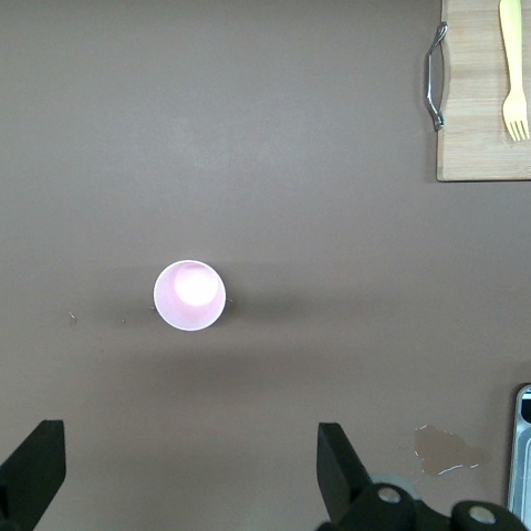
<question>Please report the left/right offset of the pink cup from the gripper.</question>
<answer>left by 0.029 m</answer>
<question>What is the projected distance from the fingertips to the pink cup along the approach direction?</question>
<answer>approx. 0.365 m</answer>
